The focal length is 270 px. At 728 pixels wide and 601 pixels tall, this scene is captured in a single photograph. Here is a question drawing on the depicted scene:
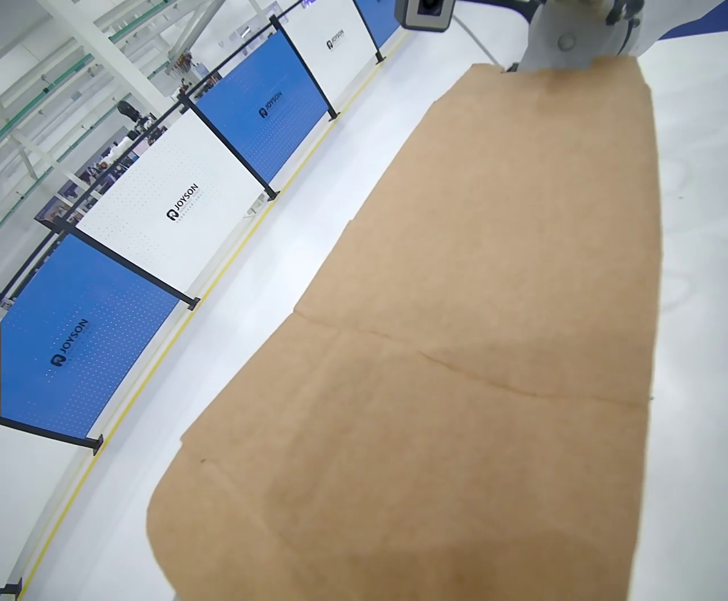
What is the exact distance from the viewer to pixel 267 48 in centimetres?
267.5

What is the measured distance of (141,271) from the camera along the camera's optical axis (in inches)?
83.67

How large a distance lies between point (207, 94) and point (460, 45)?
2560 millimetres

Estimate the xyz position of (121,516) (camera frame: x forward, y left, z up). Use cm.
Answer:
(149.5, 140.1, -125.7)

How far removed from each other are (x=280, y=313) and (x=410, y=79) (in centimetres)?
289.5

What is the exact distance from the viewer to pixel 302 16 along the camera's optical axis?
288.3 centimetres

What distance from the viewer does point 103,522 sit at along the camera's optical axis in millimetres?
1544

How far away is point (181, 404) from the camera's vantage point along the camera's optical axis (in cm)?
175.0

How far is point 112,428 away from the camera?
80.23 inches

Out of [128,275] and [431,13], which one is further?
[128,275]

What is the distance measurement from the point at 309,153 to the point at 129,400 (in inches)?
118.00

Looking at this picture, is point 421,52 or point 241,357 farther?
point 421,52

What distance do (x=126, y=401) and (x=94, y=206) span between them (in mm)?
1530

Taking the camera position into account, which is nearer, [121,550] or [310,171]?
[121,550]

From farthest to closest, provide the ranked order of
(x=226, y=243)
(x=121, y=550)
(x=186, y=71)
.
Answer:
(x=186, y=71) → (x=226, y=243) → (x=121, y=550)

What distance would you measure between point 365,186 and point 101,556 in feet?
9.726

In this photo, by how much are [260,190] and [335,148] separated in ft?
2.959

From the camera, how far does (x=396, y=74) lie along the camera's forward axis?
3090mm

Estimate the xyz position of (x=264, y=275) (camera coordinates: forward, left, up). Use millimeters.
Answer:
(2094, 691, 244)

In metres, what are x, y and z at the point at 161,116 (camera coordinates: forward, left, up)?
(2.197, 1.649, 1.630)

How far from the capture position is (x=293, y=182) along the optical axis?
9.269 feet

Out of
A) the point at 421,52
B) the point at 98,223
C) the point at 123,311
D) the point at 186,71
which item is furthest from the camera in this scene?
the point at 186,71

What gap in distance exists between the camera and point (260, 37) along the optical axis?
8.895 feet
